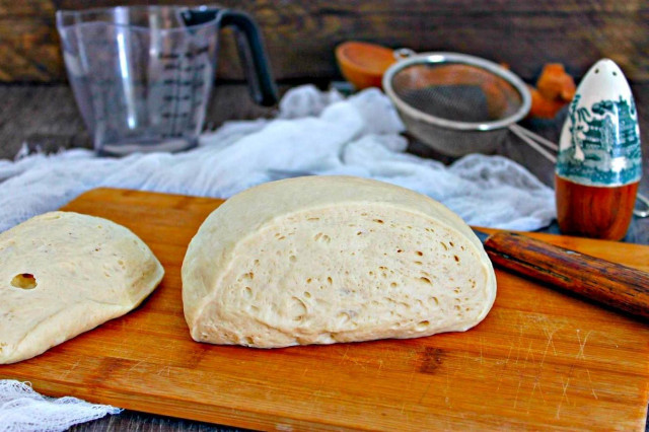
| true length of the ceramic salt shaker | 11.1cm |
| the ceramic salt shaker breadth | 5.1cm |
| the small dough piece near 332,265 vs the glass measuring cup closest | the small dough piece |
